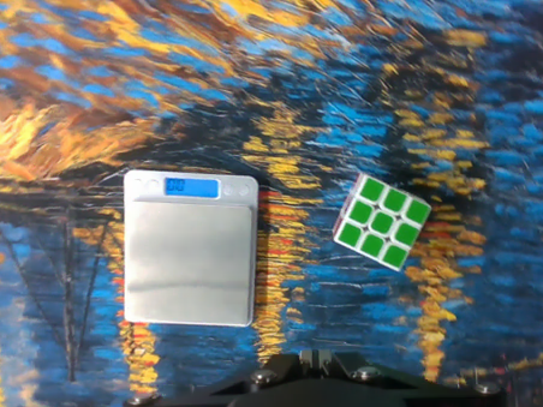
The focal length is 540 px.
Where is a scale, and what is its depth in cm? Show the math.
Position in the image: (189, 245)
Edges: (185, 323), (192, 173)
Span in pixels = sqrt((192 - 185)^2 + (323 - 173)^2) = 150 px
Physical span: about 12.4 cm
Distance from the camera = focal length * physical span / span in pixels = 540 * 12.4 / 150 = 44.6 cm
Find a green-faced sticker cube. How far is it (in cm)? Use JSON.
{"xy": [381, 222], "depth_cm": 40.0}
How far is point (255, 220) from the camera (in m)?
0.44
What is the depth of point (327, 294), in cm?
46.1
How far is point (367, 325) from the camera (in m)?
0.47
